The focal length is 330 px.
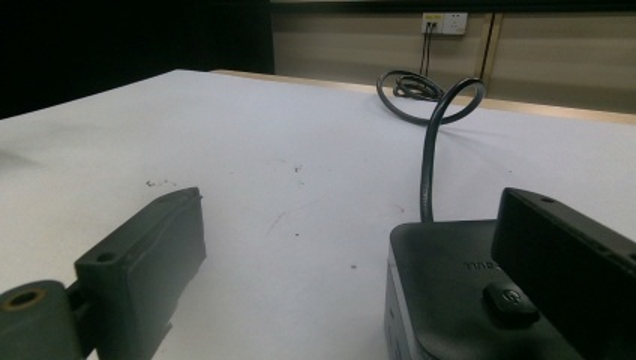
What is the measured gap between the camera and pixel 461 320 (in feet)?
0.31

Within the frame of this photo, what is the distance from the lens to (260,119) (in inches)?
15.56

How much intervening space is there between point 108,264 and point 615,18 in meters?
1.51

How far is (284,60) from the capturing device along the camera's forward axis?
177.6 centimetres

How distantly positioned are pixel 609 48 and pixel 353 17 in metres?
0.95

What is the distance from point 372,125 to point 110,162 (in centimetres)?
27.4

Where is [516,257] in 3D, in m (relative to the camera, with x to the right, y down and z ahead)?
(0.051, 0.020, 0.083)

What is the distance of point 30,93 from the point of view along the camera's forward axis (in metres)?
0.77

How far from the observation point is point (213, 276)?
19.0 cm

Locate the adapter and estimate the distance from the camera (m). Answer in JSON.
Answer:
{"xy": [450, 293], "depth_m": 0.102}

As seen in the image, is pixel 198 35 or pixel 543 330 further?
pixel 198 35

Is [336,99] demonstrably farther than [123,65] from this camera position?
No

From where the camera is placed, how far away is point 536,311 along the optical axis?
9.2cm

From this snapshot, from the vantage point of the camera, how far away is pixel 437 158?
0.29 m

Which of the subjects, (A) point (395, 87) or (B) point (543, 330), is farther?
(A) point (395, 87)

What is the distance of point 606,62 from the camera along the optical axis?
1112 mm

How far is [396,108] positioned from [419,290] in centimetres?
30.2

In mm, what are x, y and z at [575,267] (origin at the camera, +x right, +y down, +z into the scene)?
(53, 18, 66)
